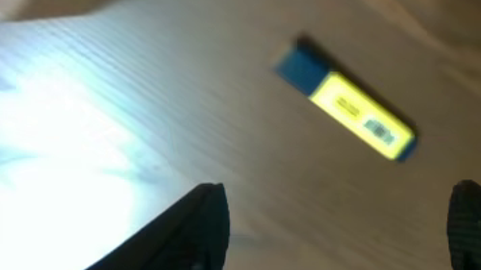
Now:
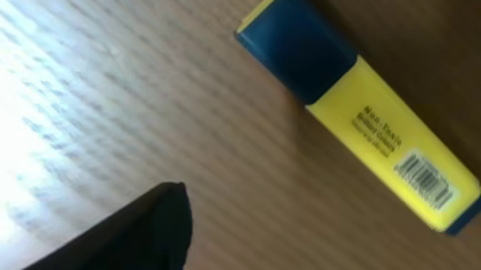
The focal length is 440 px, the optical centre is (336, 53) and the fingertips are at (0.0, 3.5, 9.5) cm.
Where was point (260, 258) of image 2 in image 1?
[309, 200]
